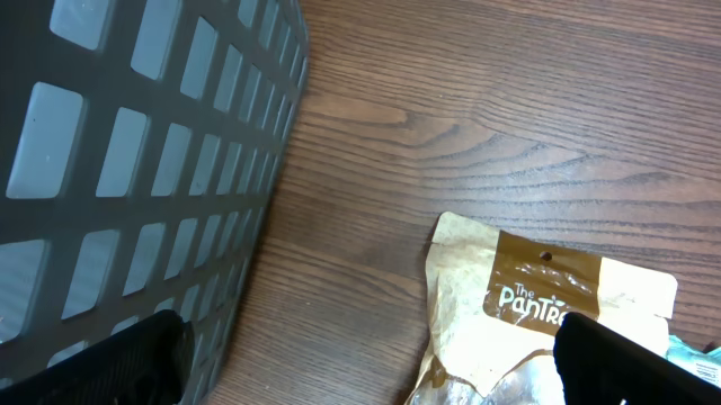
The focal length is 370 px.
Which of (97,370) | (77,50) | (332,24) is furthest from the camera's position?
(332,24)

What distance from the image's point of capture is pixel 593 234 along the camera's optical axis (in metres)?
0.259

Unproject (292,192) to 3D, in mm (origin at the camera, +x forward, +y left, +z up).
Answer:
(292, 55, 9)

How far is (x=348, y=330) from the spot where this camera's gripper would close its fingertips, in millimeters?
202

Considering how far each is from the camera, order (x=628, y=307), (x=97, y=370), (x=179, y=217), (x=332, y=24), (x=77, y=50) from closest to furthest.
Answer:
(x=97, y=370)
(x=77, y=50)
(x=179, y=217)
(x=628, y=307)
(x=332, y=24)

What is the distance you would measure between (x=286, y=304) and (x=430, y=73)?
0.695 feet

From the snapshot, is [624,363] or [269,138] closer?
[624,363]

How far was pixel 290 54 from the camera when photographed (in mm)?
229

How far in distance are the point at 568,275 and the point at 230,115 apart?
0.231 metres

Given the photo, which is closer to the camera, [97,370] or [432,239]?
[97,370]

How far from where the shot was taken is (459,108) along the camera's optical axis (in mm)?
272

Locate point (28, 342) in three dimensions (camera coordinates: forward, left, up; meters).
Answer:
(0.099, 0.091, -0.038)

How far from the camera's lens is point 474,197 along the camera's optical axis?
27.1 centimetres

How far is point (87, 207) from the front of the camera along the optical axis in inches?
4.10

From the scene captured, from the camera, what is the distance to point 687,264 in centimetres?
25.0

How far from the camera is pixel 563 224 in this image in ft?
0.859

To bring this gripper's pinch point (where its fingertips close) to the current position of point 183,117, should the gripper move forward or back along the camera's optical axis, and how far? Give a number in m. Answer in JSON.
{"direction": "forward", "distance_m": 0.041}

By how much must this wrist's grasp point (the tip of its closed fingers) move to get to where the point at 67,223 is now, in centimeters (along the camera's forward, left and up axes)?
(0.4, 8.0, 2.8)

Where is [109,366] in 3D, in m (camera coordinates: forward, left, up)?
(0.068, 0.047, -0.030)

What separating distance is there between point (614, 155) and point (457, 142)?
10.9 centimetres

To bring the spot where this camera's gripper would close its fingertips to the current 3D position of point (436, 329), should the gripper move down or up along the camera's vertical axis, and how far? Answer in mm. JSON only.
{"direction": "down", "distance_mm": 51}

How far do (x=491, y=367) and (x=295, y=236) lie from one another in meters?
0.168

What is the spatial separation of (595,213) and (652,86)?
0.096m

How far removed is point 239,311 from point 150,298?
0.156m

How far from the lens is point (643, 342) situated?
0.228 meters

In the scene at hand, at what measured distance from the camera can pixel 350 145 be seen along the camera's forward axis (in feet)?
0.932

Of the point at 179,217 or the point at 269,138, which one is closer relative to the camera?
the point at 179,217
